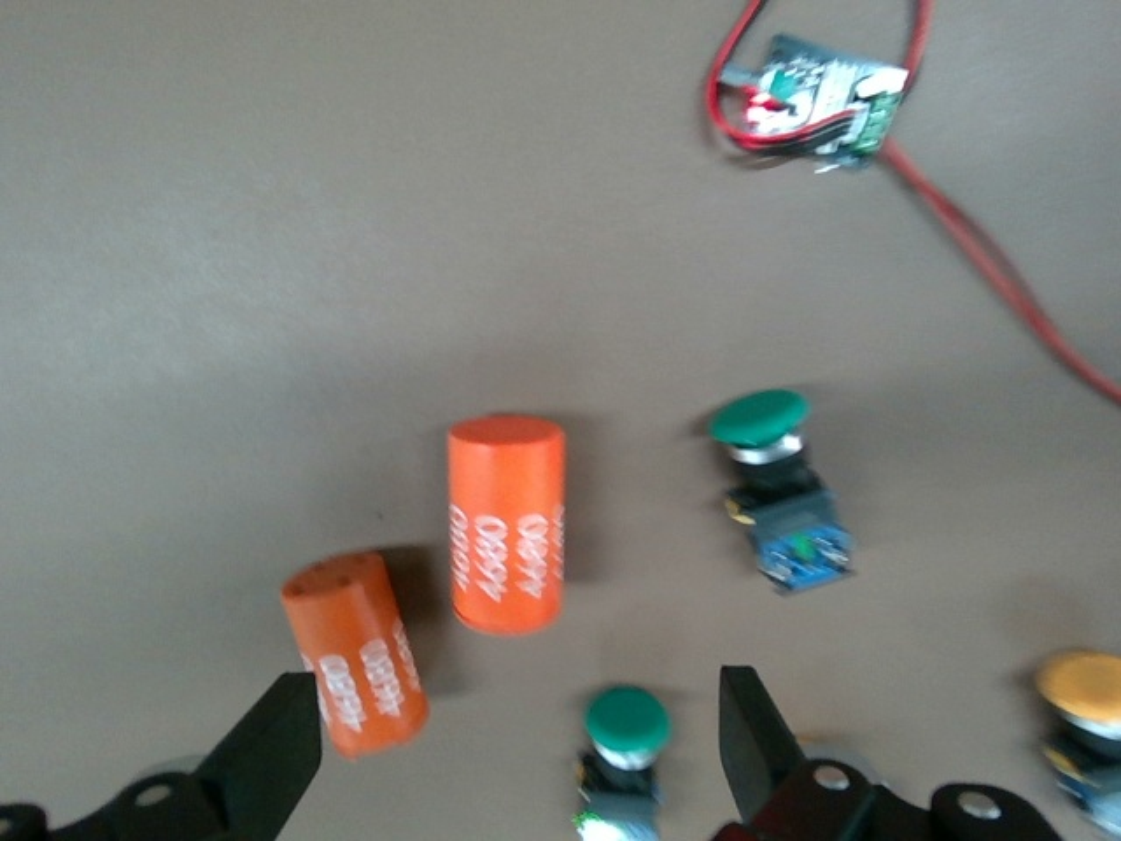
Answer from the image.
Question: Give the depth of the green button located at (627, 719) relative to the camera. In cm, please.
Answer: 30.9

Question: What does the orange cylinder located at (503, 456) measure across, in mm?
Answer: 45

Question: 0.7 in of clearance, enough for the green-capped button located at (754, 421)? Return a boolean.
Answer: false

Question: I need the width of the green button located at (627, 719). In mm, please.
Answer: 38

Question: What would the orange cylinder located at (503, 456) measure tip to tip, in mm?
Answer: 89

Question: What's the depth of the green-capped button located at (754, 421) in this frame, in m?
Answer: 0.263

